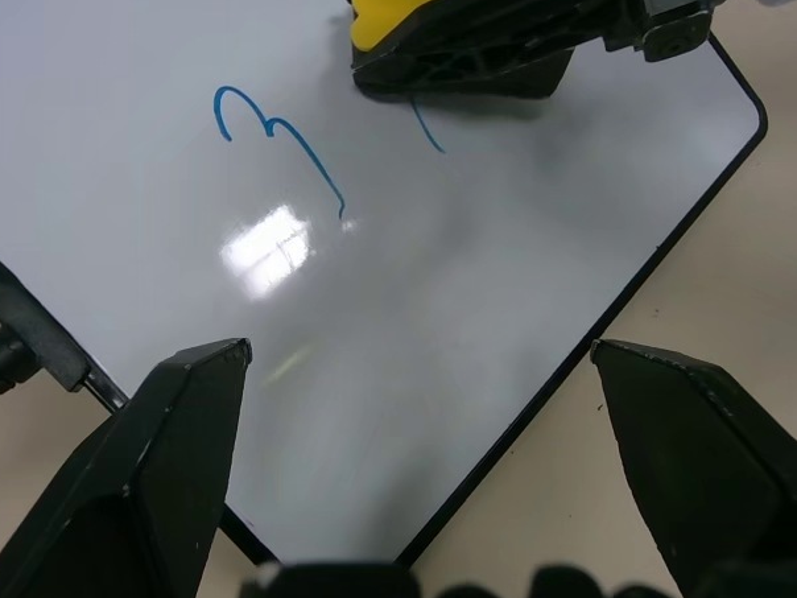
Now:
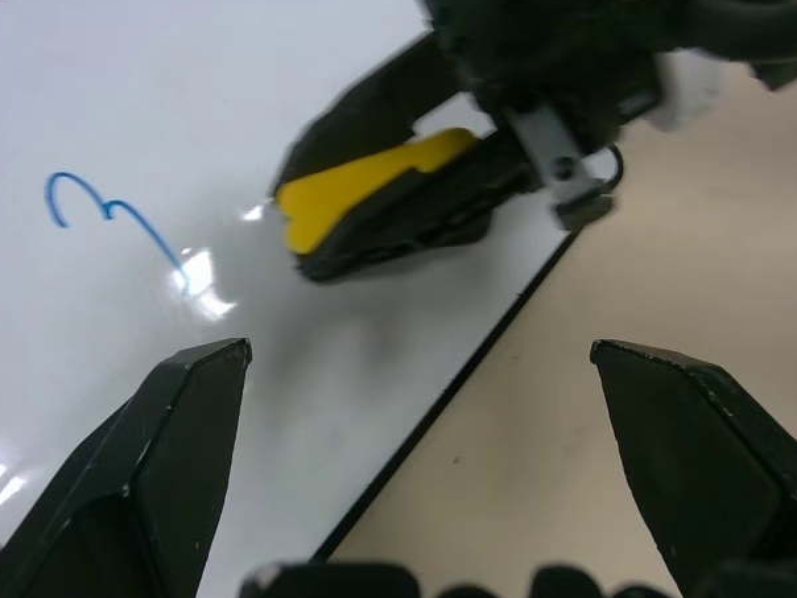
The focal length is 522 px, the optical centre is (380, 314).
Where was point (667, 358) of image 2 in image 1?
on the gripper
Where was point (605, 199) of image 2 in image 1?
moved
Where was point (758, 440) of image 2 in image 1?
on the gripper
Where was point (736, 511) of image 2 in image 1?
on the gripper
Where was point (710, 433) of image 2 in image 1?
on the gripper
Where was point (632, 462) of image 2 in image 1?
on the gripper
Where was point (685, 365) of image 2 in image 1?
on the gripper
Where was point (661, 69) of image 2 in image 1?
out of view
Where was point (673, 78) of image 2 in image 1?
out of view
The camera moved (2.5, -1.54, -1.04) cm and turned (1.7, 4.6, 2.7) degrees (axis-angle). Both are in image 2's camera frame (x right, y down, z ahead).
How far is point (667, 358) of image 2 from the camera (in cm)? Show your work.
Same point in image 1: it moves with the camera, so can't triangulate
Estimated depth ~ 8.4 cm
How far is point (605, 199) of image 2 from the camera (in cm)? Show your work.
Same point in image 1: it moved, so can't triangulate
Estimated depth ~ 13.4 cm
